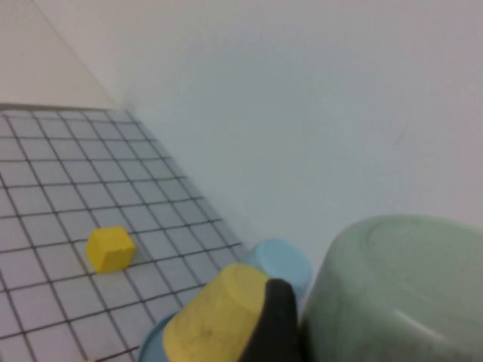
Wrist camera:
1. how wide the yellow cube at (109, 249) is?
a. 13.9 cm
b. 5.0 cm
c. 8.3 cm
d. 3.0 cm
b. 5.0 cm
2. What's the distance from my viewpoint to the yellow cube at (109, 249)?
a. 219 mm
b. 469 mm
b. 469 mm
